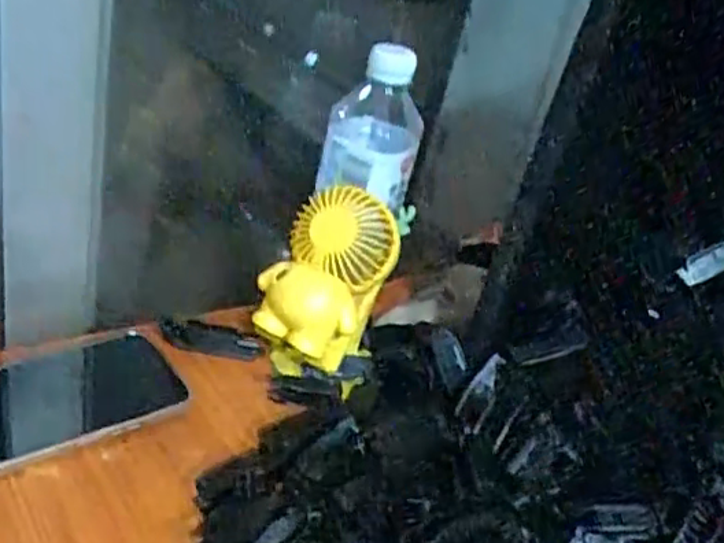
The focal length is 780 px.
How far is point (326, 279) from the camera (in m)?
0.470
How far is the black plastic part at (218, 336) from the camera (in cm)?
56.2
